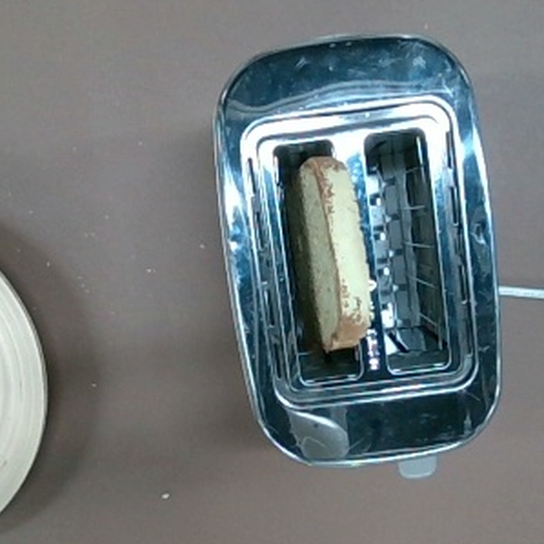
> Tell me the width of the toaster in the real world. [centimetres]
15.3
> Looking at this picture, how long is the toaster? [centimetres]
24.6
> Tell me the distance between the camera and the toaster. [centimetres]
42.1
